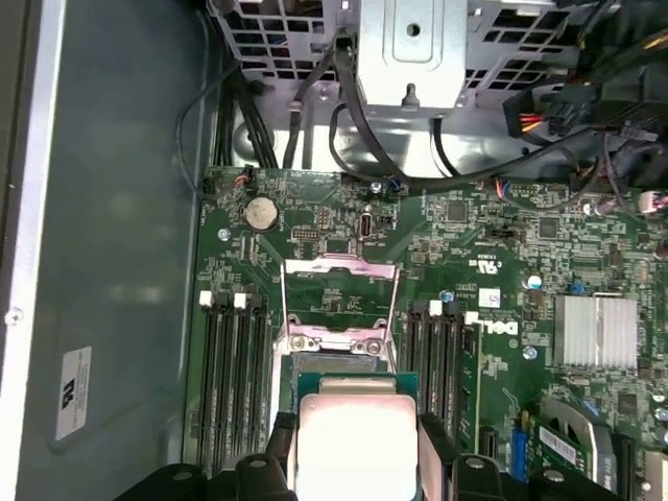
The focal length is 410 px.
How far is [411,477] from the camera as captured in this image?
14.2 cm

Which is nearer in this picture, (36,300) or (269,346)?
(36,300)

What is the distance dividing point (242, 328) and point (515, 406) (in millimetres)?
174

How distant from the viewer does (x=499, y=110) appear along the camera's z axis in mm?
279

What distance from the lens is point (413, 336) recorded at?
25.3 cm

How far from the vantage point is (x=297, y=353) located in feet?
0.833

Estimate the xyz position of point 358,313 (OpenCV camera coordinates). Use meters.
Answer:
(0.015, 0.036, 0.257)

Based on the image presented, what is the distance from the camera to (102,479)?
6.71 inches

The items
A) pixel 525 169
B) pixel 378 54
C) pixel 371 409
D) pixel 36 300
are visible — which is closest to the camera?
pixel 36 300

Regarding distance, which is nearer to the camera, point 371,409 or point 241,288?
point 371,409

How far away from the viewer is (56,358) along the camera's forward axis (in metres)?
0.137

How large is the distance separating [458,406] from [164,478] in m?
0.193

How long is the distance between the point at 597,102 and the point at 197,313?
0.800 ft

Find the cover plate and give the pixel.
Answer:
(342,273)

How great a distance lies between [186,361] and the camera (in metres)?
0.253

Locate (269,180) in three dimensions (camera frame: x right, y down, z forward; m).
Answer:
(-0.041, -0.048, 0.265)

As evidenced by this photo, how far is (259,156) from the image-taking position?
27.5 centimetres

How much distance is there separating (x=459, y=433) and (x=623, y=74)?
0.205 m
